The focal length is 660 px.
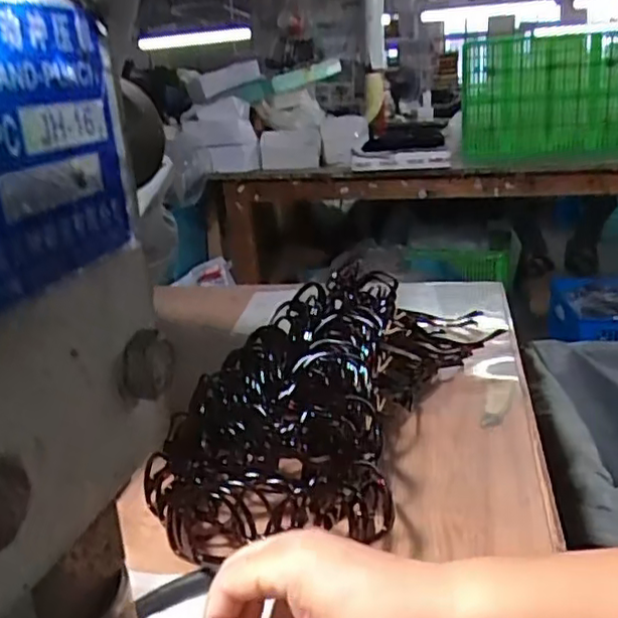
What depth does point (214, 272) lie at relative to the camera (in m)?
2.395

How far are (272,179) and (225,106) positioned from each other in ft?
1.020

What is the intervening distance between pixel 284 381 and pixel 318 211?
2184 mm

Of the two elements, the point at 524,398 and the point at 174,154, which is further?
the point at 174,154

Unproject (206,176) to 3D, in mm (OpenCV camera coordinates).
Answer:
(-380, -493, 2439)

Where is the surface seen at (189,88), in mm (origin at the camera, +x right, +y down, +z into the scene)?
(-478, -886, 2627)

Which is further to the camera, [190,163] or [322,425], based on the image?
[190,163]

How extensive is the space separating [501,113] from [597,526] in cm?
217.9

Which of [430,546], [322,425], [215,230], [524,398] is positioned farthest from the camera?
[215,230]

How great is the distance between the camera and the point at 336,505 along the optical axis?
0.470 m

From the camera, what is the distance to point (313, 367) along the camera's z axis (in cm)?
56.1

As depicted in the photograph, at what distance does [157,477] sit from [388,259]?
201.6 centimetres

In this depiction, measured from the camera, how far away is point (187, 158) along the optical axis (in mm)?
2404

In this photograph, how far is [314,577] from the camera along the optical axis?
30.3 centimetres

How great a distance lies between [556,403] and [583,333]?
118.3cm

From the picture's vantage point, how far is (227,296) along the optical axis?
1054 millimetres

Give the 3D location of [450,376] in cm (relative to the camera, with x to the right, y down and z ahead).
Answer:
(15.4, 7.4, 71.5)

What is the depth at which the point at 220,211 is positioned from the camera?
2546mm

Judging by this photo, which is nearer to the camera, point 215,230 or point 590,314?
point 590,314

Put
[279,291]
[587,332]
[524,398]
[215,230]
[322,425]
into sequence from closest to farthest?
[322,425] → [524,398] → [279,291] → [587,332] → [215,230]

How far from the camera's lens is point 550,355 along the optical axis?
3.600ft

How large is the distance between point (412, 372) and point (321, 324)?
4.40 inches

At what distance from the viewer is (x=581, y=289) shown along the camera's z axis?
7.537ft
